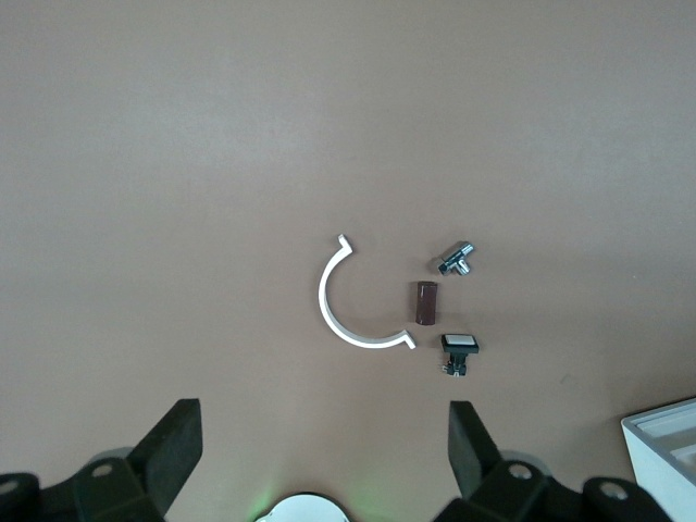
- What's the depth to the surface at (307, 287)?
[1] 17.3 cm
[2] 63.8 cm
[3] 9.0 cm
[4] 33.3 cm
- 2
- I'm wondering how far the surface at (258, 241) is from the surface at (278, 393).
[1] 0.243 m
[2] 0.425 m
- 1
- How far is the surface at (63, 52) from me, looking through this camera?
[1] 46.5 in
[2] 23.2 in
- 2
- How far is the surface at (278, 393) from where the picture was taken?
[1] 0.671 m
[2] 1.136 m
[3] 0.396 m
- 1
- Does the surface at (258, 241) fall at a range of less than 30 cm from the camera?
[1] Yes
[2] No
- 2
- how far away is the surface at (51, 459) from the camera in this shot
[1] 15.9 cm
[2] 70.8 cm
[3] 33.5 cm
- 2
